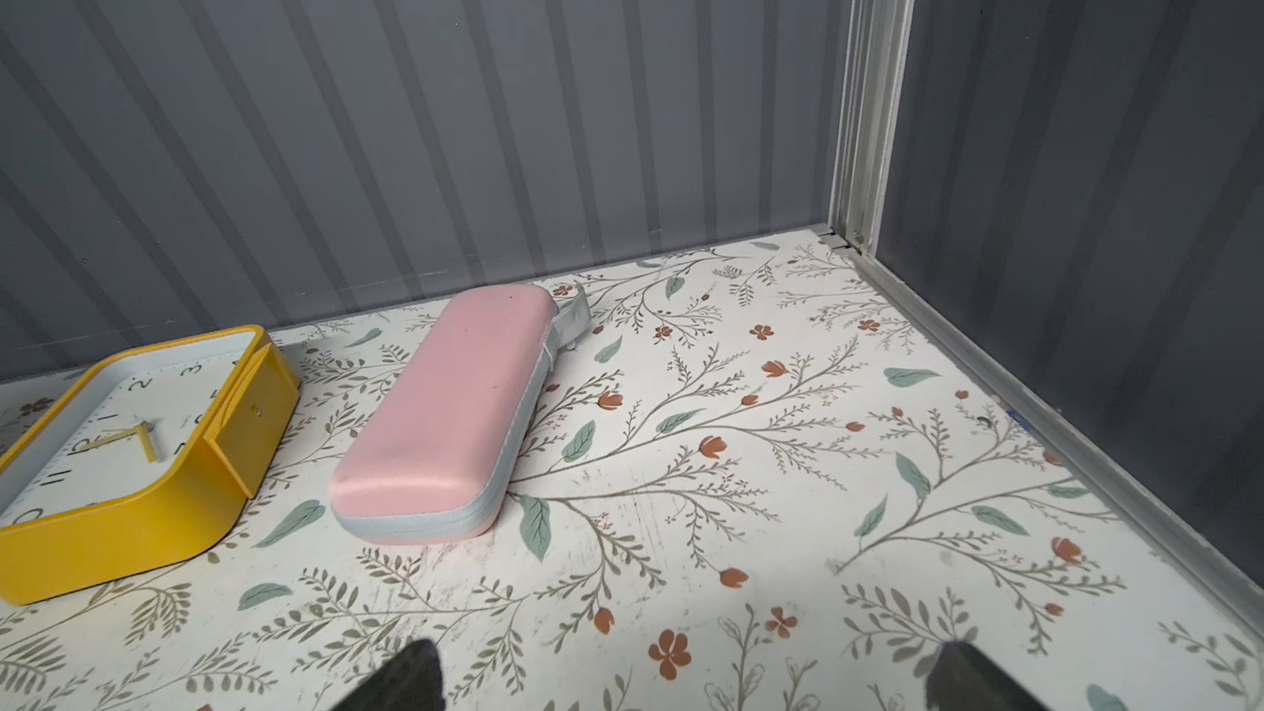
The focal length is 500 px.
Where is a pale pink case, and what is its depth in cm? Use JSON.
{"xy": [451, 416], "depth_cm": 25.0}
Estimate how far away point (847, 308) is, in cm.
38.7
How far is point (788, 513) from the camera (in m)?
0.25
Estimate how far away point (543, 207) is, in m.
0.43
